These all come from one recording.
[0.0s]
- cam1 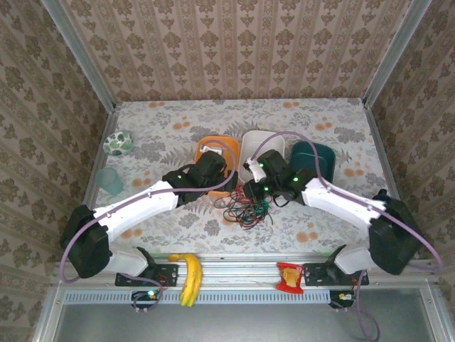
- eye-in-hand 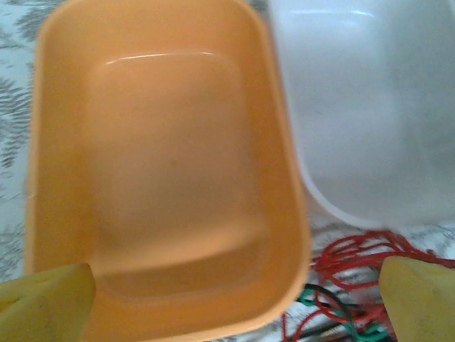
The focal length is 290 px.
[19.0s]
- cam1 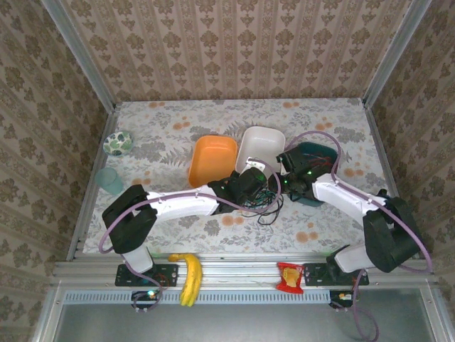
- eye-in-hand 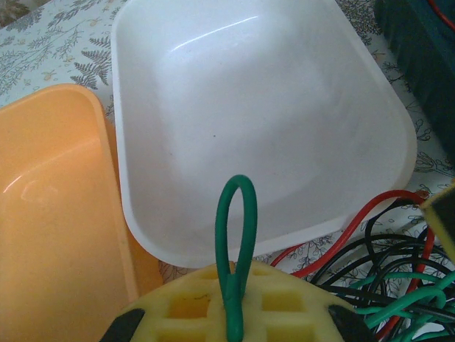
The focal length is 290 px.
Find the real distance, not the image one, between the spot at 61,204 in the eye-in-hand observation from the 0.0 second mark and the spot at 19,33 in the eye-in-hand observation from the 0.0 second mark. 0.187m
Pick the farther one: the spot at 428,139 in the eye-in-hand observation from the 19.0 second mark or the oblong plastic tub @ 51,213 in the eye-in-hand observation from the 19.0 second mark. the oblong plastic tub @ 51,213 in the eye-in-hand observation from the 19.0 second mark
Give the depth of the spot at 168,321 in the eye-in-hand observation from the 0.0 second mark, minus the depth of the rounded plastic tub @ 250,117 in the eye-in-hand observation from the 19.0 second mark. -0.066m
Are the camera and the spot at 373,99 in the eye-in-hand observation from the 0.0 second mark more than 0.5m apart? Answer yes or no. no
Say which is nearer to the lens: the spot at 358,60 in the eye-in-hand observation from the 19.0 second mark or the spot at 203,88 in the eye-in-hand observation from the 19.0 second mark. the spot at 358,60 in the eye-in-hand observation from the 19.0 second mark
